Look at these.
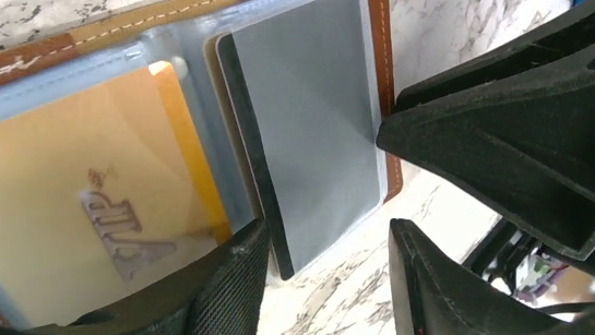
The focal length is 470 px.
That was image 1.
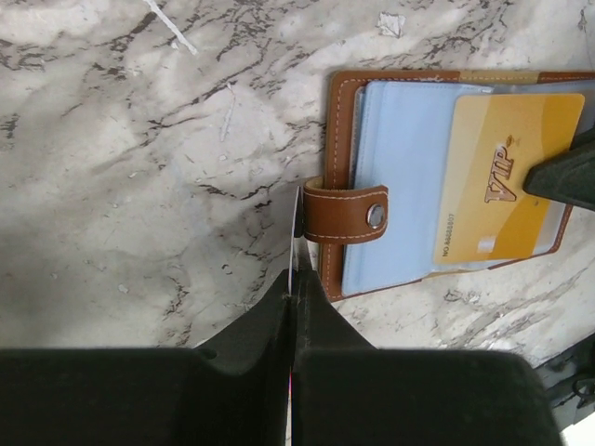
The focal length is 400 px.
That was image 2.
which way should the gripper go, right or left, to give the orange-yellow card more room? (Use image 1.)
Right.
